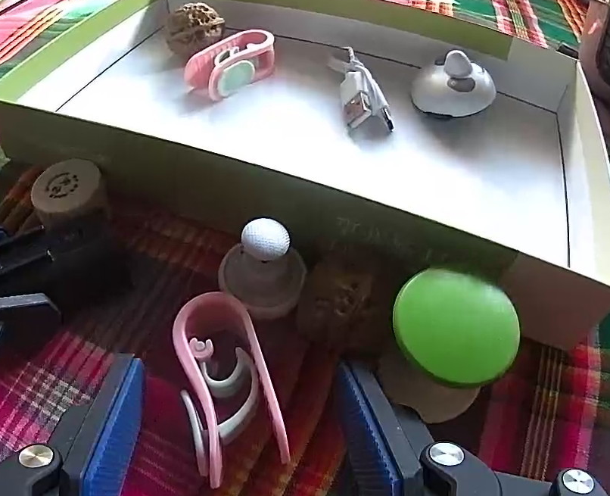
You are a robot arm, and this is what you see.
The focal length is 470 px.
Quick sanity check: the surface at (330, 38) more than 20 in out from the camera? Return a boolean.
false

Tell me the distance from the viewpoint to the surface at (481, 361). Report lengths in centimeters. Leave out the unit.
10.1

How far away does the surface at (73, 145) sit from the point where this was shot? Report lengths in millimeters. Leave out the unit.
150

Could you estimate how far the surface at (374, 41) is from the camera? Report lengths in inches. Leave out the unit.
9.0

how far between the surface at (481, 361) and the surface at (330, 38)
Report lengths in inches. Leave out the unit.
7.7

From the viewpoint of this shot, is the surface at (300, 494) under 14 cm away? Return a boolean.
true

